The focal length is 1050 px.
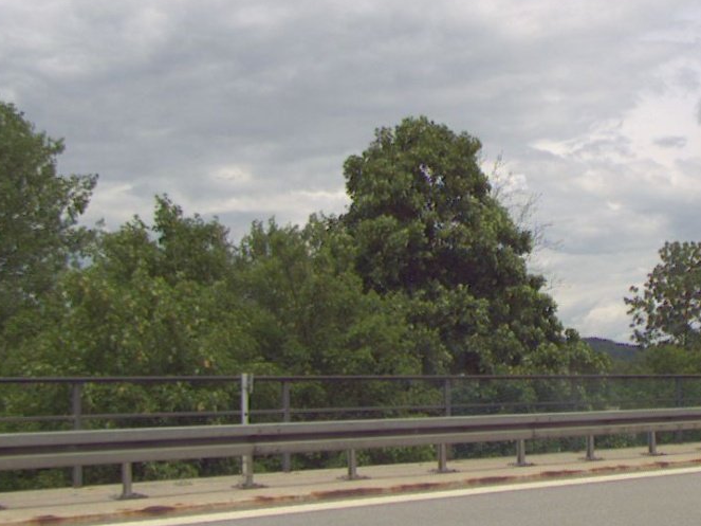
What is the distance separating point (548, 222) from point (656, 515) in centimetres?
3074

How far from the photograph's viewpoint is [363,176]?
105ft

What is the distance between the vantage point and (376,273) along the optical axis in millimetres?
29517

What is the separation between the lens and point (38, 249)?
49.2 meters

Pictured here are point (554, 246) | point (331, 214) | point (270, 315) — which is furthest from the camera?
point (554, 246)

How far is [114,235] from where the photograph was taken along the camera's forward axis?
2832 cm

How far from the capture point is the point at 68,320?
22168 mm

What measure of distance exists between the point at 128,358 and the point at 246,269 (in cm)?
519

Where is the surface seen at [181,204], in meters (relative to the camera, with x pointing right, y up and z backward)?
(-4.54, 1.49, -29.22)

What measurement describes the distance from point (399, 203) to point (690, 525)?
24.5m

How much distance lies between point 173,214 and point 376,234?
560 cm

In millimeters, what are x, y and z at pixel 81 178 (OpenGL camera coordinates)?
(-12368, 3697, -50546)

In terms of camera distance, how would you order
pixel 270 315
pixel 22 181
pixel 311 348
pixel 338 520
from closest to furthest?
pixel 338 520
pixel 311 348
pixel 270 315
pixel 22 181

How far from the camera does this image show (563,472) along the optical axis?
12.4 meters

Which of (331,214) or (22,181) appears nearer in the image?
(331,214)

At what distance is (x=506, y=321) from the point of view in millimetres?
28933

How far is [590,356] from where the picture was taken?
31.6 meters

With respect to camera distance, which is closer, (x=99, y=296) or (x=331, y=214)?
(x=99, y=296)

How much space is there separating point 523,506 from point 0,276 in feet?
146

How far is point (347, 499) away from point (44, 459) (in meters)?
2.83

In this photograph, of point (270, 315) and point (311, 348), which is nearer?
point (311, 348)

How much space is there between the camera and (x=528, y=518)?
9.01m

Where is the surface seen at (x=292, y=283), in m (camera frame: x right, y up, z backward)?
(-1.32, -0.47, -24.82)
